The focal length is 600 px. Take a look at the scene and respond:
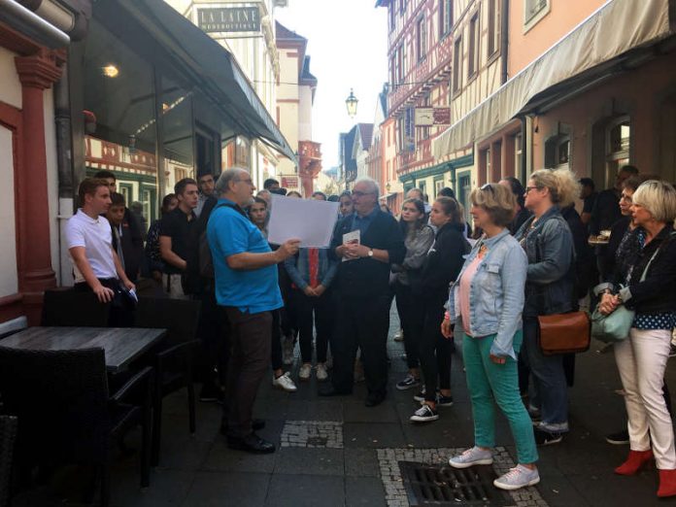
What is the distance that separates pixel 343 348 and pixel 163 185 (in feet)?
16.8

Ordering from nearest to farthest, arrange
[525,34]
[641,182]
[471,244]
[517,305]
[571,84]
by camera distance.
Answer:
[517,305]
[641,182]
[471,244]
[571,84]
[525,34]

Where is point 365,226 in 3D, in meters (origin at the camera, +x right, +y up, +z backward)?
(0.22, 0.22, -4.84)

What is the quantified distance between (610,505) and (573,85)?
7.24 meters

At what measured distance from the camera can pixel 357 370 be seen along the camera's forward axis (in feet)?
18.5

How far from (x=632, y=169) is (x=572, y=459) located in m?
4.20

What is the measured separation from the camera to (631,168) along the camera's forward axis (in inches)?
267

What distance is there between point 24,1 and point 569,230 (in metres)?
3.65

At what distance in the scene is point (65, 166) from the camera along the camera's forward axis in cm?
515

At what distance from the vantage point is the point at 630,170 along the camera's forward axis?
6.76 meters

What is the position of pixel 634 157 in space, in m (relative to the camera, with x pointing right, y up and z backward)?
(4.07, 1.31, -8.20)

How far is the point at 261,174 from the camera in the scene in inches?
899

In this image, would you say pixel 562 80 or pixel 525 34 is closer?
pixel 562 80

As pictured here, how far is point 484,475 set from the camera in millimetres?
3584

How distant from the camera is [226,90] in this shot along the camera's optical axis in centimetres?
935

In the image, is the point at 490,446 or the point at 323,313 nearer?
the point at 490,446

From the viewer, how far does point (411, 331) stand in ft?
16.9

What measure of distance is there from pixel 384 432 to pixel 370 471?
64cm

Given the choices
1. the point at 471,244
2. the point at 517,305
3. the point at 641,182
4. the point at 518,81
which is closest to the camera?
the point at 517,305

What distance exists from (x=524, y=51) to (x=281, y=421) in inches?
423

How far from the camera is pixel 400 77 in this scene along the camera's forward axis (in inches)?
1243

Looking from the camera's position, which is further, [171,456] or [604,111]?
[604,111]

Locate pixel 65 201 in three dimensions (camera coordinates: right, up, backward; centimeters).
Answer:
(-234, 45, -514)
